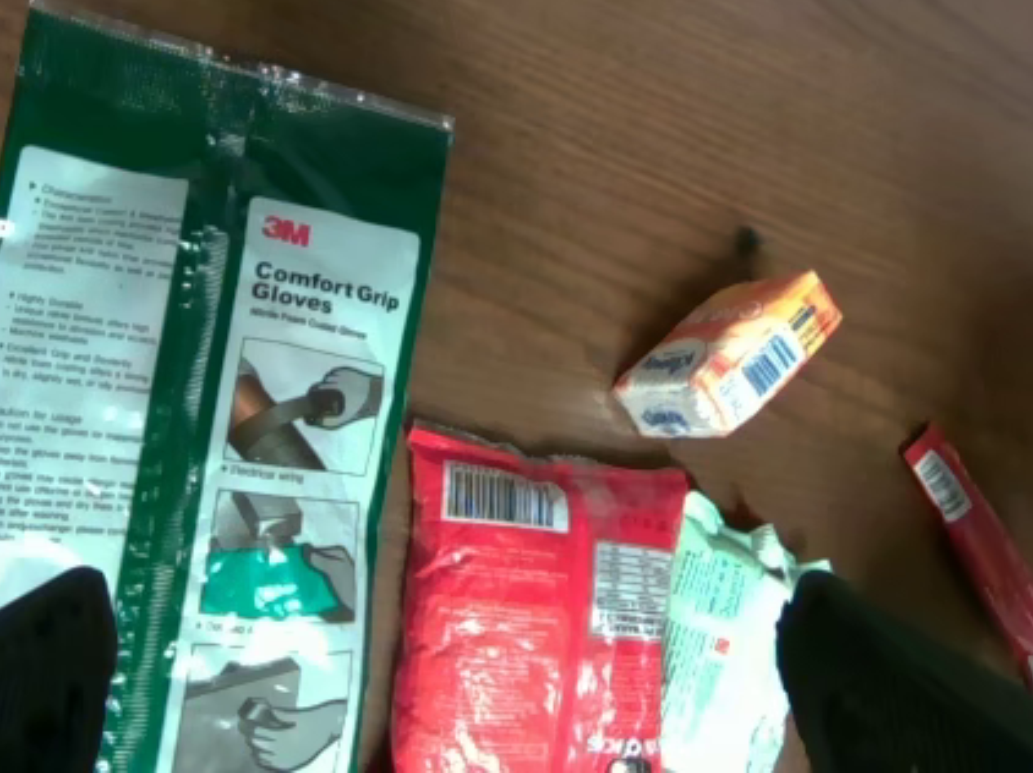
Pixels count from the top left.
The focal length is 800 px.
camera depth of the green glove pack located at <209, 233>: 253 millimetres
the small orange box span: 86 millimetres
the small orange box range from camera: 280 millimetres
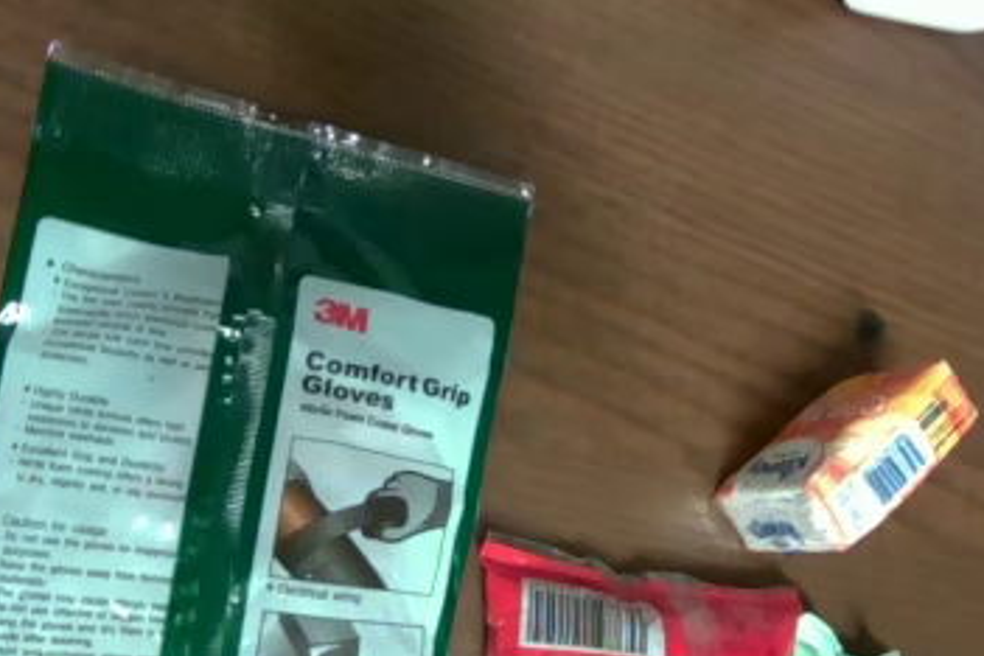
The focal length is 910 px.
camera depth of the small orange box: 277 millimetres
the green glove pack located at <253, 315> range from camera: 253 millimetres
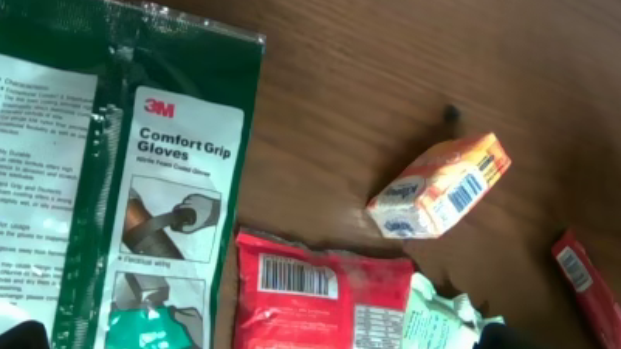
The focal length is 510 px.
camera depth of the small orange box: 281 millimetres
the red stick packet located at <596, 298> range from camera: 368 millimetres
